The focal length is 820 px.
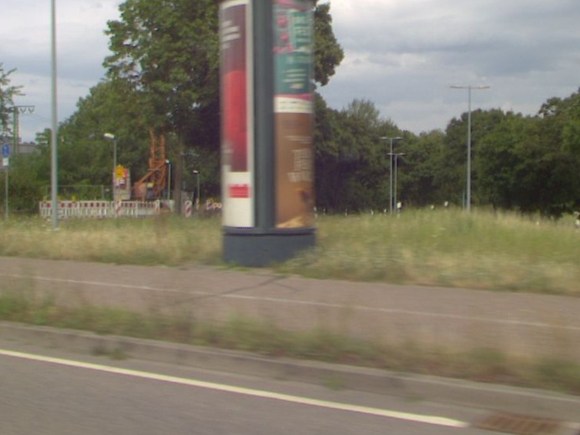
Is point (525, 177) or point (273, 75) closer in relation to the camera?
point (273, 75)

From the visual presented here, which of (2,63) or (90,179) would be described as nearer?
(2,63)

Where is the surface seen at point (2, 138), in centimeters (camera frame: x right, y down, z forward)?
(-1398, -370, 3973)

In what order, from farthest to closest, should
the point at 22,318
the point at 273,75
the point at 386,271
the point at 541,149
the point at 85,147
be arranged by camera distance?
the point at 85,147 > the point at 541,149 > the point at 273,75 > the point at 386,271 > the point at 22,318

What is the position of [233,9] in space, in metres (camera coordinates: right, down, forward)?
(-0.89, -3.09, 12.61)

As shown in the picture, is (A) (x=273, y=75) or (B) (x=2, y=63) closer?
(A) (x=273, y=75)

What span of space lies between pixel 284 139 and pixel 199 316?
519cm

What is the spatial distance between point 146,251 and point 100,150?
61.2 m

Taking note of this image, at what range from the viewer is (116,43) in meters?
38.5

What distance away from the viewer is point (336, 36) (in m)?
46.1

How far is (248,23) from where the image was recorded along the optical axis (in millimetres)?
12430

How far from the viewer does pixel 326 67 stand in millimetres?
45232

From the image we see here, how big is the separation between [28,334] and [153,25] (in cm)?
3240

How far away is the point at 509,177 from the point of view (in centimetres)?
7268

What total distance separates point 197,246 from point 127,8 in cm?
2782

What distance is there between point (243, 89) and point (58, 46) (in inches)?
457

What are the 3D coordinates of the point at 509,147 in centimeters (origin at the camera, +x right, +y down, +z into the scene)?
(1910, -593, 7192)

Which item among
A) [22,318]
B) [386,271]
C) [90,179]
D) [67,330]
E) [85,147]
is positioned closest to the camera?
[67,330]

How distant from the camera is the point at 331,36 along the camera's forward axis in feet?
151

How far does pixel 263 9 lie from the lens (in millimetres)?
12311

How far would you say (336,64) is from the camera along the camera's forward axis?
4964 cm

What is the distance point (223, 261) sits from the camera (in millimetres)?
12963

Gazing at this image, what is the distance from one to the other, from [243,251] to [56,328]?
497 centimetres
